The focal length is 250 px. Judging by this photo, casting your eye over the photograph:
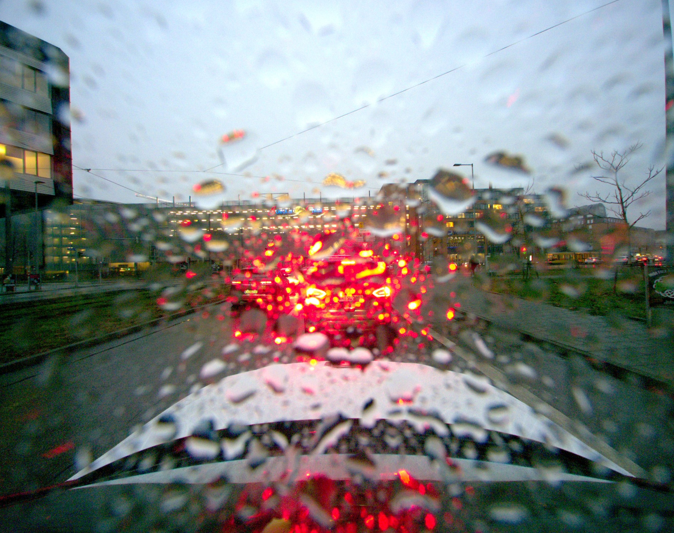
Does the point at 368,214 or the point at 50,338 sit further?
the point at 368,214

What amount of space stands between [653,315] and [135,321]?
1271 cm

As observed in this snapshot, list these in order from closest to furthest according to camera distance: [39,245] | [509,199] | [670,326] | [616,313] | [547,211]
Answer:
[670,326]
[616,313]
[547,211]
[509,199]
[39,245]

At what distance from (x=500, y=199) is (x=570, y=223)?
85.3 ft

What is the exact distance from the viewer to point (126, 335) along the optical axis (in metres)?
5.81

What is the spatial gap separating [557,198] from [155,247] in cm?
4843

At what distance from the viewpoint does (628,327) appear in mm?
5168

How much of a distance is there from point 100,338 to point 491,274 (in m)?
23.4

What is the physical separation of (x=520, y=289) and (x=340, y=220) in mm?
18541

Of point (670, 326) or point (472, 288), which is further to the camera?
point (472, 288)

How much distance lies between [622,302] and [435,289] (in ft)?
21.8

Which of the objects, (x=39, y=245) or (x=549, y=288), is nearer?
(x=549, y=288)

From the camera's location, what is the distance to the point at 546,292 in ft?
32.7

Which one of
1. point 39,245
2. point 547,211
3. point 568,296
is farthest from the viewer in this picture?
point 39,245

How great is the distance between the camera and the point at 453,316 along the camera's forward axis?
7.65 meters

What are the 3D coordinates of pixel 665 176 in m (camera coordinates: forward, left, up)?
(4.99, -6.42, 1.72)

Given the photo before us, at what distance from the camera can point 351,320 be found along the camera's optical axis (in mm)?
4749

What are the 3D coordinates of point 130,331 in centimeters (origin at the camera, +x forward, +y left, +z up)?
(598, 502, -156)

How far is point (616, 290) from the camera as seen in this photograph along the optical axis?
8.75 metres

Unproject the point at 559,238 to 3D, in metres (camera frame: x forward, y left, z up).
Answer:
(33.11, -28.57, 3.41)

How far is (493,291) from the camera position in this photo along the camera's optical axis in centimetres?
1110

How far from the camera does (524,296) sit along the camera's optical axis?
9298mm

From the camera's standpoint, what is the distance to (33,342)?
4971 mm
